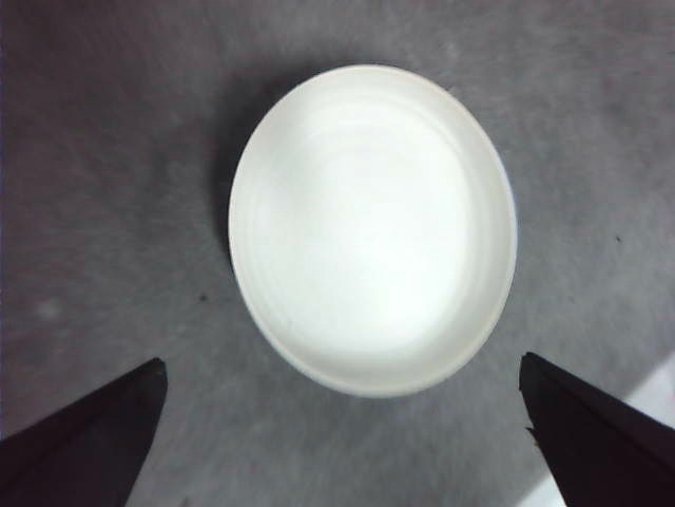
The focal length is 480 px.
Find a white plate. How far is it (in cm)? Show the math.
Location: (372, 227)
Opposite edges: (362, 66), (382, 396)
Size in the image = √((382 − 362)² + (396 − 66)²) = 331 px
Actual size ≈ 20.7 cm
Distance from the camera = focal length × actual size / size in the image = 480 × 20.7 / 331 = 30.0 cm
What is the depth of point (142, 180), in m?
0.278
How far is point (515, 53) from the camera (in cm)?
37.7
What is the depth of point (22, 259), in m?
0.256
